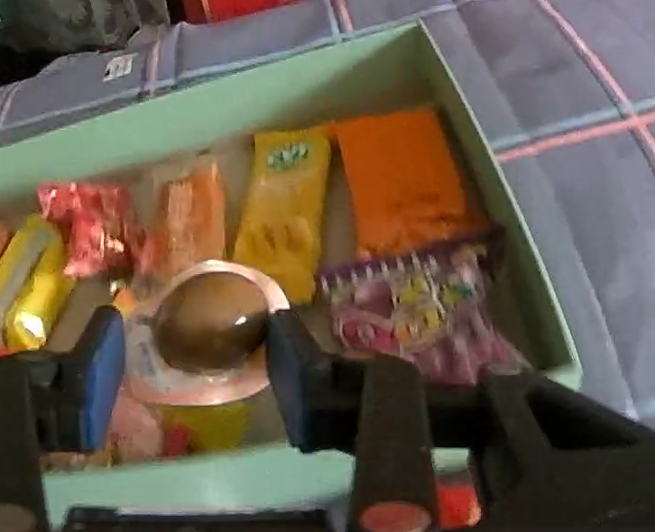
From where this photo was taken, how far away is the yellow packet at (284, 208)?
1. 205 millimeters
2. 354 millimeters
2

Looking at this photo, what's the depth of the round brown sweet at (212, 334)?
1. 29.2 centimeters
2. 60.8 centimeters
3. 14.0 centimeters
3

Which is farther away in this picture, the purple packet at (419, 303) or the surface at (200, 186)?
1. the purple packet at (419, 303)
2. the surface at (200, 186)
2

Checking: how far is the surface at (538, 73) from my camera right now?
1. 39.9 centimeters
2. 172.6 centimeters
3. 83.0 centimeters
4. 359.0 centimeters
1

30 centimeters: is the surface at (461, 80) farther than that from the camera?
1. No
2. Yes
2

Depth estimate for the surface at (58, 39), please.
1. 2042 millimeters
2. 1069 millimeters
2

